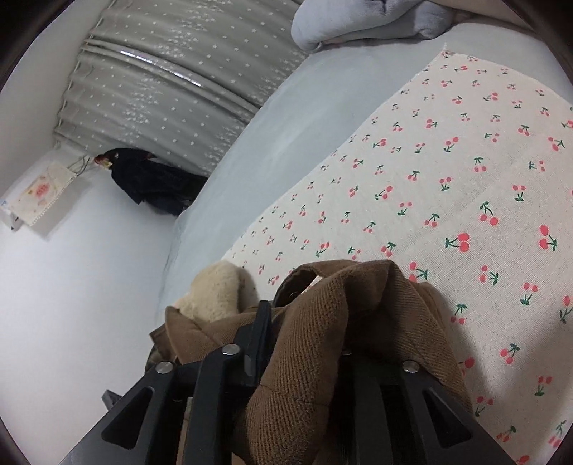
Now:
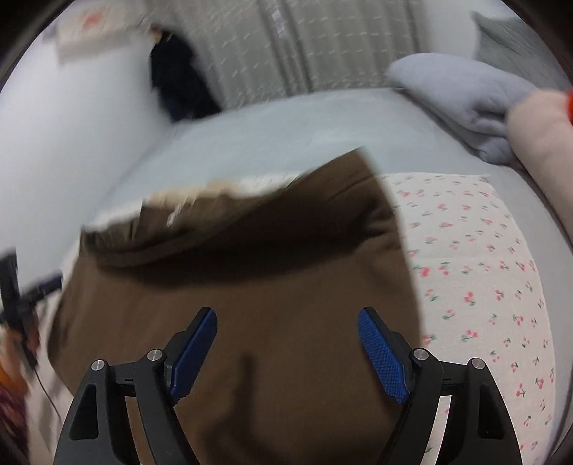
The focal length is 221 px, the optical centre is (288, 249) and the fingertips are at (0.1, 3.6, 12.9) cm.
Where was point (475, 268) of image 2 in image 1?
[528, 180]
